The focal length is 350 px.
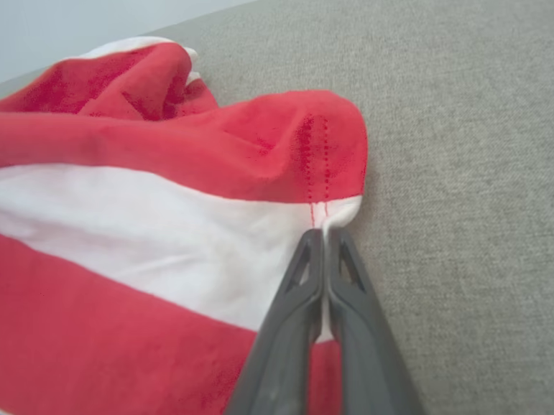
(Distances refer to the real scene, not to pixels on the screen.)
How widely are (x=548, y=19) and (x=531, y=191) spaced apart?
0.379 ft

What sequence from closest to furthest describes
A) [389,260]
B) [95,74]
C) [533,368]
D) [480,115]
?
[533,368] → [389,260] → [480,115] → [95,74]

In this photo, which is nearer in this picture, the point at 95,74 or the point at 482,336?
the point at 482,336

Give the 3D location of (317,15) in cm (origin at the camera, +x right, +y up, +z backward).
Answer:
(2.8, 13.0, -24.6)

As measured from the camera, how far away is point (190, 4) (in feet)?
1.808

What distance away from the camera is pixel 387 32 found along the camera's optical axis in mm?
196

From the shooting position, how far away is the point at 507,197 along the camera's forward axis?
101mm

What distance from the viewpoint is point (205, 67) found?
23.3cm

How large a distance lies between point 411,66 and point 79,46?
0.615 m

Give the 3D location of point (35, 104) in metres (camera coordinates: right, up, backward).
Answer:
(-0.109, 0.047, -0.182)

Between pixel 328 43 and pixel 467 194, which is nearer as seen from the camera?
pixel 467 194

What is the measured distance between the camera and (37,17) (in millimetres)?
600

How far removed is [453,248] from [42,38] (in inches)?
28.44

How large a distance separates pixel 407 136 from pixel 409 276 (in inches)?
2.48

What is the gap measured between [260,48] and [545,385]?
22.7cm

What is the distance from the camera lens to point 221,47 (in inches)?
9.81

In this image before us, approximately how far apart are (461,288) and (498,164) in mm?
50

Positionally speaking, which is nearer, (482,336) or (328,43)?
(482,336)

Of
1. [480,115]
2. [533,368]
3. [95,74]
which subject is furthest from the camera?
[95,74]

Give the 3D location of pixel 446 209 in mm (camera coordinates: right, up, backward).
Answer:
(53, 0, -105)

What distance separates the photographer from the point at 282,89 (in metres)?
0.190

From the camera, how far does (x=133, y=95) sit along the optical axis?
0.168 metres

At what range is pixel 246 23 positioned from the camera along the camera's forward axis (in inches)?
10.62
